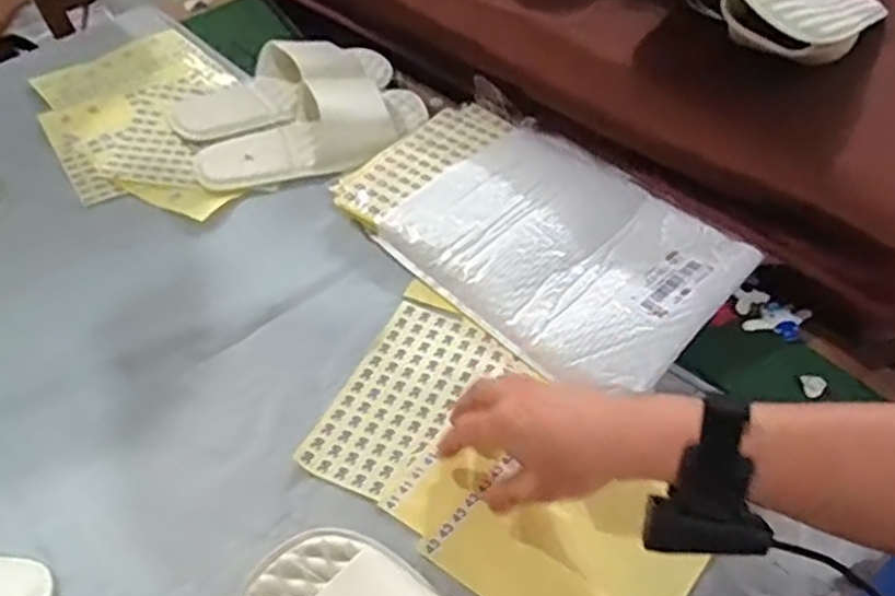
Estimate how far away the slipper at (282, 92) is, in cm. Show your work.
Edge pixels: (172, 128), (380, 54)
True span parallel to the image plane ≈ 22.7 cm
Apparent span = √((380 − 172)² + (128 − 54)²) = 221 px
Focal length ≈ 750 px
Depth = focal length × true span / apparent span = 750 × 22.7 / 221 = 77.0 cm
